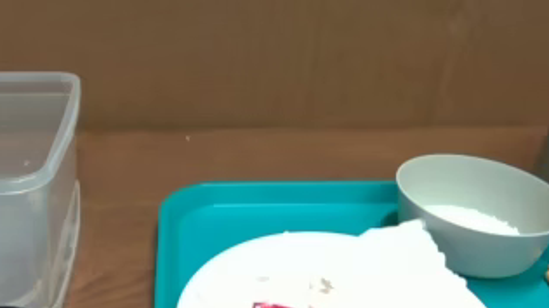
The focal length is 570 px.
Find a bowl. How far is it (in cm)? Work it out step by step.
Pixel: (494, 213)
Opposite edges: (429, 155), (534, 260)
Apparent size = √((534 - 429)² + (260 - 155)²) = 148 px
Real size ≈ 11.3 cm
Distance from the camera = focal length × real size / apparent size = 570 × 11.3 / 148 = 43.5 cm
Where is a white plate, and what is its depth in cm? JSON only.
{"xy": [289, 253], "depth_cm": 38.5}
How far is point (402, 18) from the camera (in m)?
0.58
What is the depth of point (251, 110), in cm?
61.6
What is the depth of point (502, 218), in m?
0.43
